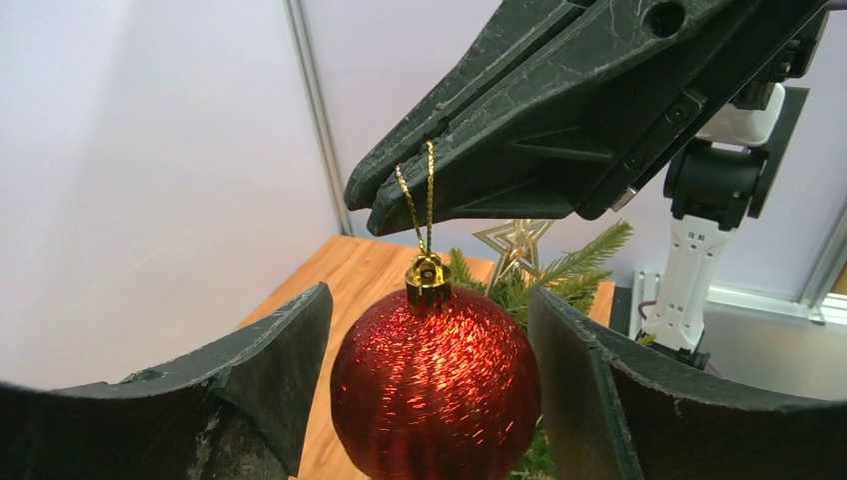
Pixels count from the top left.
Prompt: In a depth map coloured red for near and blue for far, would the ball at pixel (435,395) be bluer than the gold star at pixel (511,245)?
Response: no

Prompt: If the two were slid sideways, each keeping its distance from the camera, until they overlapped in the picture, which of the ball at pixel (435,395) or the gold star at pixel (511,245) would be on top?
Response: the ball

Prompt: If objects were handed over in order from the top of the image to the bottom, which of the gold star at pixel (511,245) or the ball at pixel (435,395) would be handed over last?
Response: the ball

